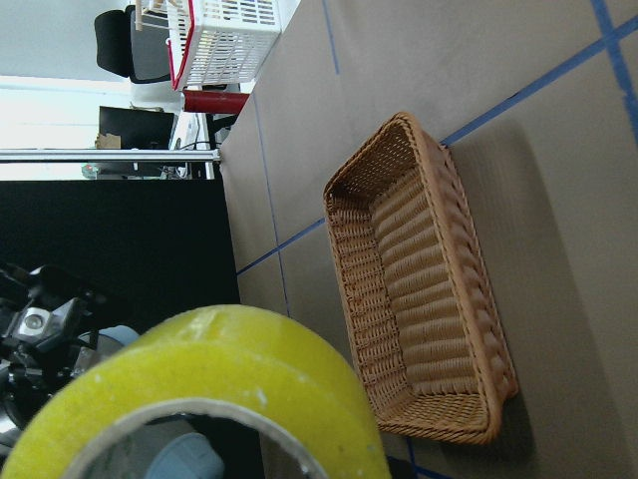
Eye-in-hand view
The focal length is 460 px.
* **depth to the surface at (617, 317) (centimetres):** 37.0
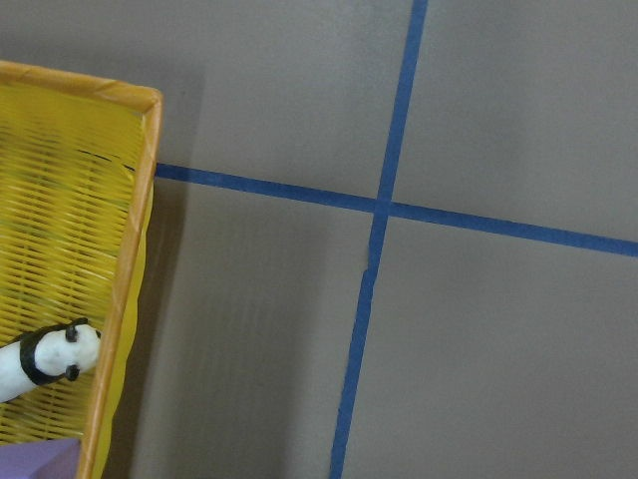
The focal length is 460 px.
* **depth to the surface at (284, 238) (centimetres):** 32.5
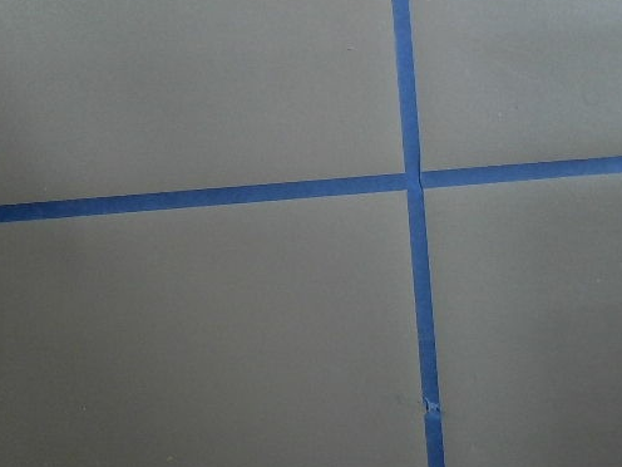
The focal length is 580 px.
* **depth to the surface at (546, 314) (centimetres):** 34.3
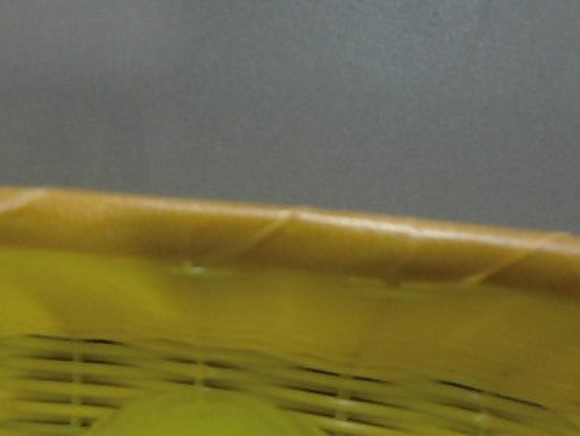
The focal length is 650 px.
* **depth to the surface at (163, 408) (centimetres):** 15.7
